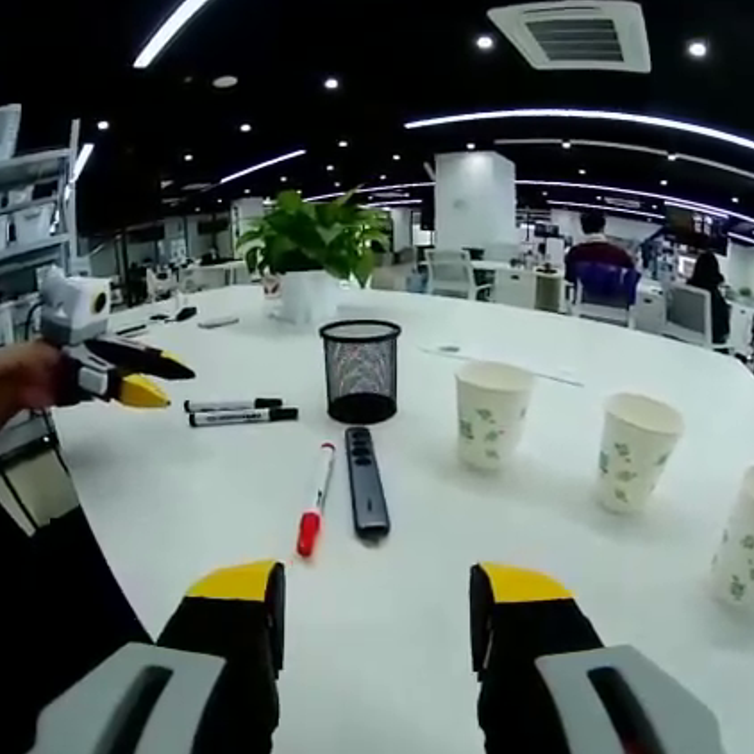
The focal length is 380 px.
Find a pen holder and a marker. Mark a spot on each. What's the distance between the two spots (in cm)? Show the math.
Pen holder: at (361, 352), depth ≈ 38.2 cm
Marker: at (313, 515), depth ≈ 25.6 cm
Offset across the image ≈ 13.3 cm
Depth offset = 38.2 - 25.6 = 12.6 cm
Total distance = √(offset across the image² + depth offset²) = √(13.3² + 12.6²) = 18.3 cm
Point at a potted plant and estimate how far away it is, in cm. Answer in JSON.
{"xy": [313, 245], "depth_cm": 79.3}
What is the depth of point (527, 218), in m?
5.409
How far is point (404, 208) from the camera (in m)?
5.467
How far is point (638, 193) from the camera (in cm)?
433.9
